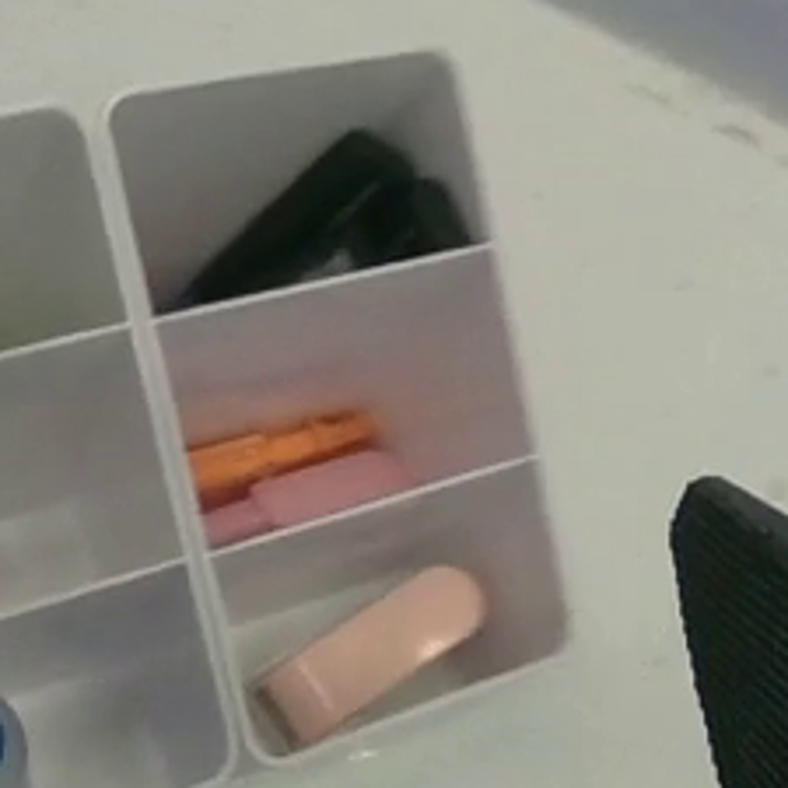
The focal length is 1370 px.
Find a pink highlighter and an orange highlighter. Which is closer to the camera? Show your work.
Pink highlighter: at (320, 688), depth ≈ 35.2 cm
Orange highlighter: at (225, 467), depth ≈ 39.5 cm
Comparison: 35.2 < 39.5
Closer to the camera: pink highlighter
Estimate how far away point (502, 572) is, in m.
0.36
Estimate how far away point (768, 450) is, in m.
0.48
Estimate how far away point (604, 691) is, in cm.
42.6
